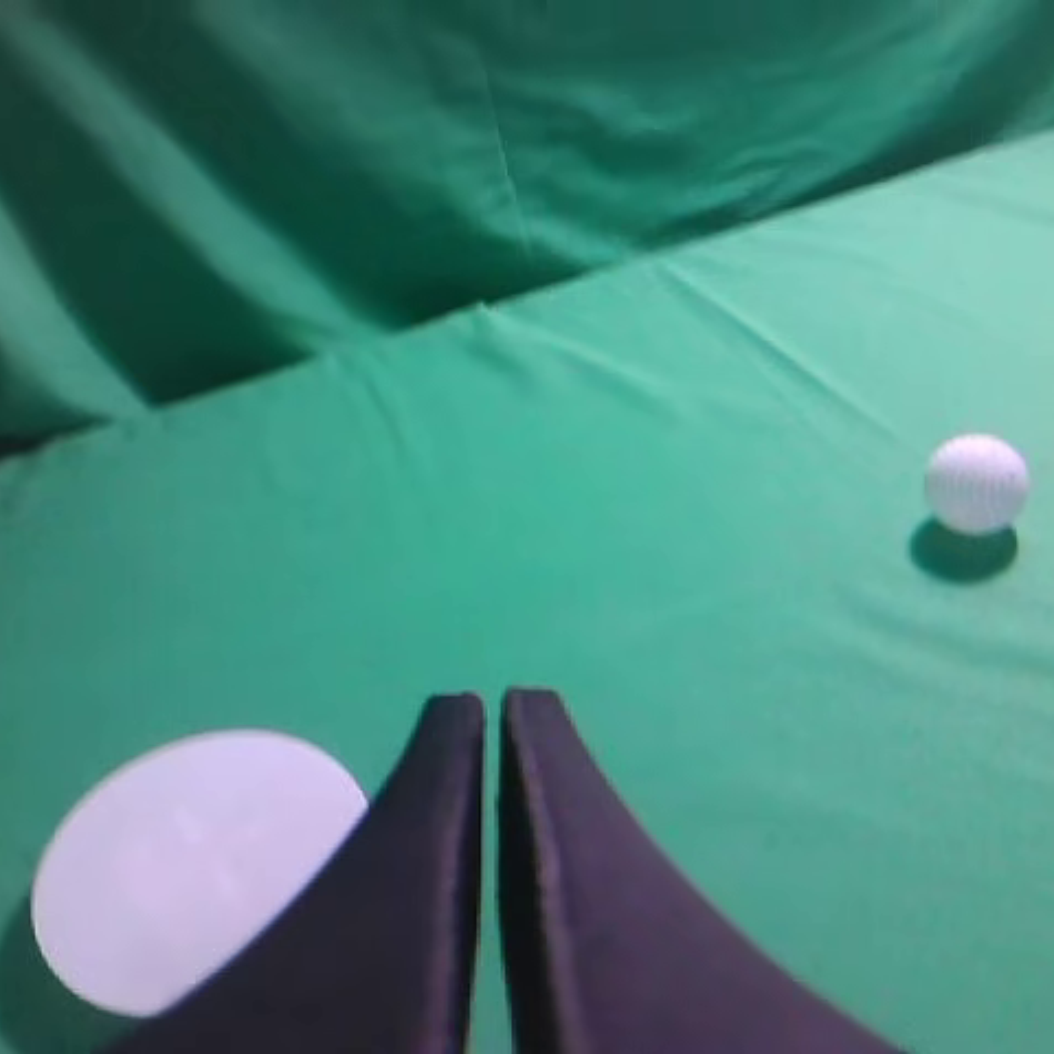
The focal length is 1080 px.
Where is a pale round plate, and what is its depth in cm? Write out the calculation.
Pixel: (194, 868)
Edges: (58, 978), (297, 739)
Apparent size = √((297 - 58)² + (978 - 739)²) = 338 px
True size ≈ 11.6 cm
Distance from the camera = focal length · true size / apparent size = 1080 · 11.6 / 338 = 37.1 cm
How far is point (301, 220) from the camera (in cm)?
72.9
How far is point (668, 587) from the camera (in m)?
0.474
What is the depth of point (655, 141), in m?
0.780
